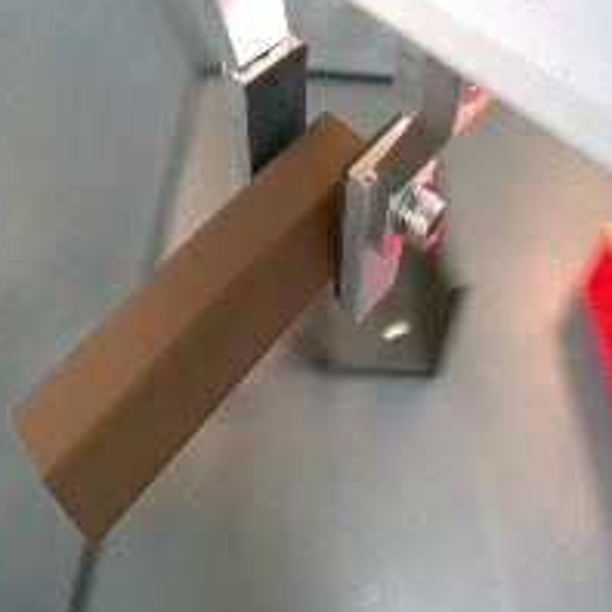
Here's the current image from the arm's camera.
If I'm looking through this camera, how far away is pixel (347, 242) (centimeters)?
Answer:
12.3 centimeters
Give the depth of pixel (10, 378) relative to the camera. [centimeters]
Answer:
27.7 centimeters
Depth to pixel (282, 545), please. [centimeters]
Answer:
29.0 centimeters
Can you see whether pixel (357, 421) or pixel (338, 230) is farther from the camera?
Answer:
pixel (357, 421)
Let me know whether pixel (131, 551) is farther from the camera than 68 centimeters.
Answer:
no
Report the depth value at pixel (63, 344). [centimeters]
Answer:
30.9 centimeters
